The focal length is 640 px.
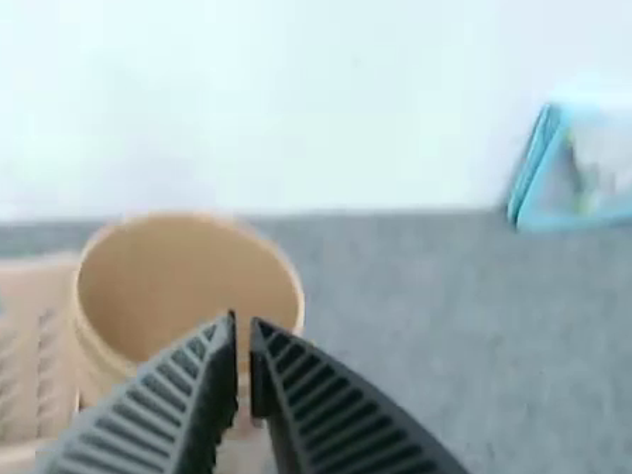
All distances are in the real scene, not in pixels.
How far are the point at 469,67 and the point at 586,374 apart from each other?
0.279 meters

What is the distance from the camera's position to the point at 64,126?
49.2cm

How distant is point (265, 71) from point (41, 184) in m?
0.202

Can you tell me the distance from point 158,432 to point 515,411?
0.374 metres

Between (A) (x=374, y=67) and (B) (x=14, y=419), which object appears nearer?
(B) (x=14, y=419)

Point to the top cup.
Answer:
(186,289)

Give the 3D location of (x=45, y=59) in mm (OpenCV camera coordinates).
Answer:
(-194, -127, 454)

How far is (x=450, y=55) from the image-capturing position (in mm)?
558

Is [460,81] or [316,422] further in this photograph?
[460,81]

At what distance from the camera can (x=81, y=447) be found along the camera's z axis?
89 mm

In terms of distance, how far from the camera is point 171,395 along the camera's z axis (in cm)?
10.1

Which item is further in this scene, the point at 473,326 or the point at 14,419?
the point at 473,326

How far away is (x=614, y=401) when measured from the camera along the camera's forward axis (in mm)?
447

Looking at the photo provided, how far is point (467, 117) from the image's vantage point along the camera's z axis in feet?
1.985

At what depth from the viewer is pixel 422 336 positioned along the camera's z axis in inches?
18.12

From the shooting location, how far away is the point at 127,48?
0.468 metres

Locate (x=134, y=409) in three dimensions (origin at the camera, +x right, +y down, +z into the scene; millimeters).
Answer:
(-27, 26, 96)

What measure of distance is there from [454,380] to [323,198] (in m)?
0.236
